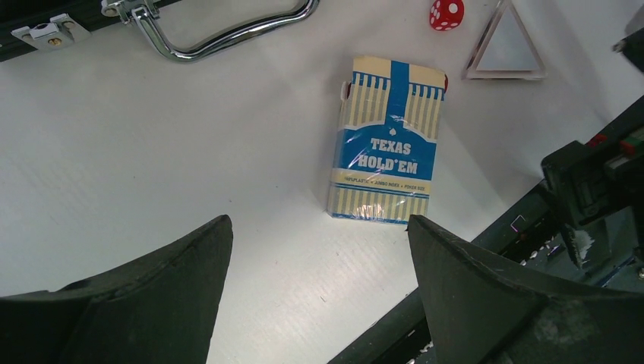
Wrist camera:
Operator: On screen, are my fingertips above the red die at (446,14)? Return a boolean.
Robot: False
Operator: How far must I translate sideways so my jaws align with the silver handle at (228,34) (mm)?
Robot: 59 left
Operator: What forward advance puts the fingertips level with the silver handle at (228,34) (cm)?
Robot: 12.5
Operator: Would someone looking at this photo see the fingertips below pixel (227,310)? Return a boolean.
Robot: False
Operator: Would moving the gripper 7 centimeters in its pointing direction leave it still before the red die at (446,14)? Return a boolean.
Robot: True
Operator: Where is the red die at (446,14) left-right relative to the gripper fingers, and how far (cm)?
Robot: 8.7 right
